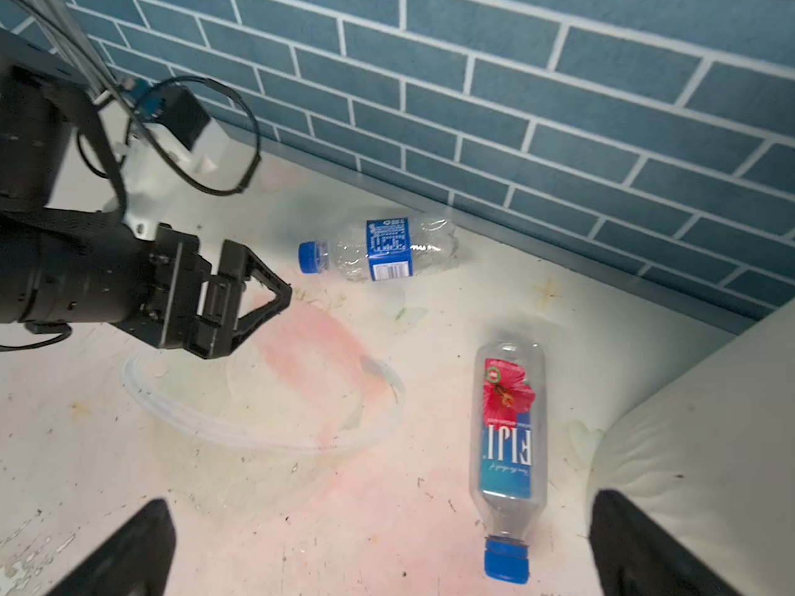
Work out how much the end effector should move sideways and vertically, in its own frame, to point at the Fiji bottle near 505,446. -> Move the gripper 3.9 inches to the right and 6.4 inches down.
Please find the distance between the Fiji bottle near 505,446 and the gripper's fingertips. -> About 9.9 inches straight-line.
